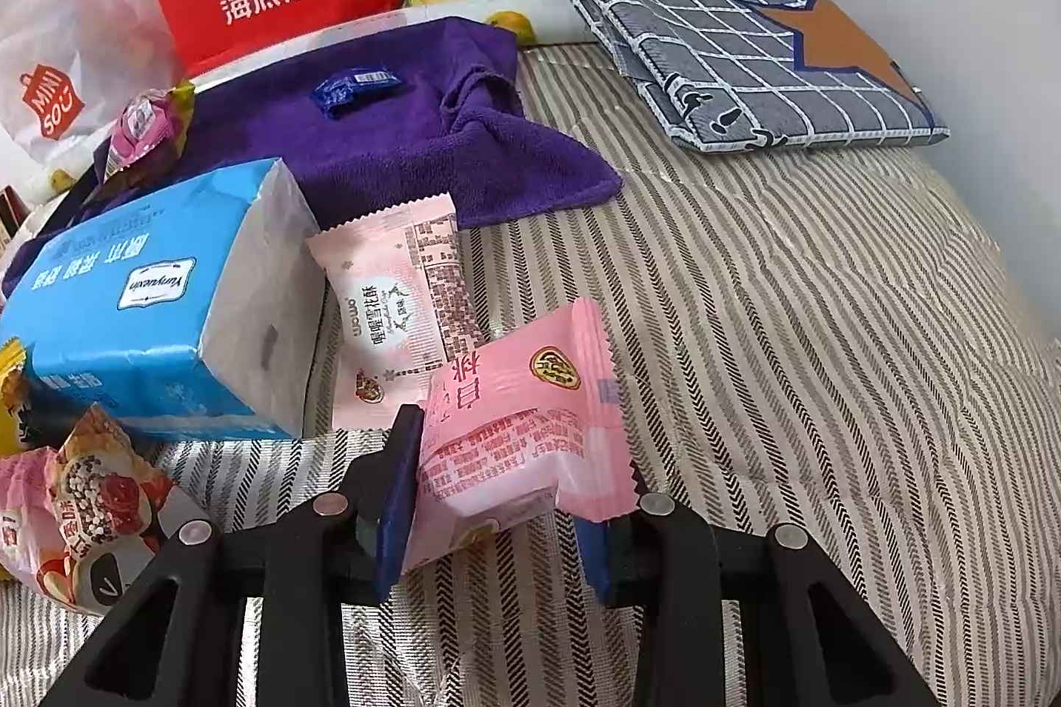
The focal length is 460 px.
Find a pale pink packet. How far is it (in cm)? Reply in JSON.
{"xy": [395, 303], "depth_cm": 14.5}
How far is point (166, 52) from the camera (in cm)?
34.5
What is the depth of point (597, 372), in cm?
9.0
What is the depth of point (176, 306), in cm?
9.7
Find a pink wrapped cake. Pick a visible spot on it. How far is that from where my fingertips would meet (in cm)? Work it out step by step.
Where the fingertips would meet: at (497, 428), depth ~ 12.9 cm
Pink wrapped cake: at (521, 429), depth ~ 8.3 cm
Forward = object depth - fingertip depth = 8.3 - 12.9 = -4.6 cm
Right of the fingertips ~ 0.4 cm
Down from the fingertips ~ -1.3 cm
Straight-line distance = sqrt(forward**2 + right**2 + down**2) = sqrt((-4.6)**2 + 0.4**2 + (-1.3)**2) = 4.8 cm
